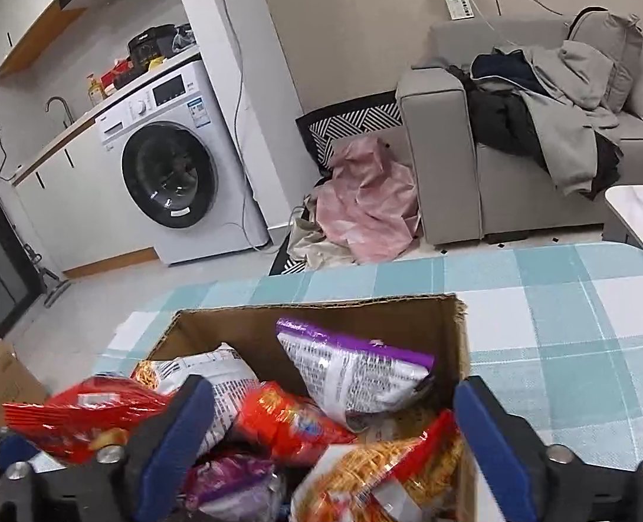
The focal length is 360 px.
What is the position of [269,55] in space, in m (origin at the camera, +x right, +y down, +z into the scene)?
(-0.297, -1.152, 1.768)

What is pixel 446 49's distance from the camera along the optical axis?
5.513 feet

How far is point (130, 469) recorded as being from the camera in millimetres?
59

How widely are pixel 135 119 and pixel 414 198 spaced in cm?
141.7

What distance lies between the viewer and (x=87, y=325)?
1757mm

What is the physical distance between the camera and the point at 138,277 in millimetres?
2066

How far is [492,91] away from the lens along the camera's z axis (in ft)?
3.558

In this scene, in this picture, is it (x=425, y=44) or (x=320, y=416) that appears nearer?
(x=320, y=416)

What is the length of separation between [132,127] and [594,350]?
193.1 cm

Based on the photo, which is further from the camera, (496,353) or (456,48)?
(456,48)

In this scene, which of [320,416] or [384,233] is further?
[384,233]

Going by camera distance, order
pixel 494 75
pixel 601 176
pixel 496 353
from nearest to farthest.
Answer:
pixel 496 353, pixel 601 176, pixel 494 75

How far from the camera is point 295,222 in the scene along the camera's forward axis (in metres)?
1.670

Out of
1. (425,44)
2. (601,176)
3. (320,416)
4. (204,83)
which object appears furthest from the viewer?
(425,44)

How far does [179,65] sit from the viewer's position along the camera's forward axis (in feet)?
4.629

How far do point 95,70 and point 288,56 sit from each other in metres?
1.650

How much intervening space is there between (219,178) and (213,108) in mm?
345

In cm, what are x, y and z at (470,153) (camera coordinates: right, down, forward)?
(50.9, -37.9, 113.9)

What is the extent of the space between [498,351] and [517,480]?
213mm

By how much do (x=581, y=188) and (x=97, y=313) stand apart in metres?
2.362

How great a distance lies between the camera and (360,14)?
181.3 cm

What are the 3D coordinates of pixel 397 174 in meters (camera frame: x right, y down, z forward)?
(0.409, -0.474, 1.891)

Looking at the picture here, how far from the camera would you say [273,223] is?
70.86 inches
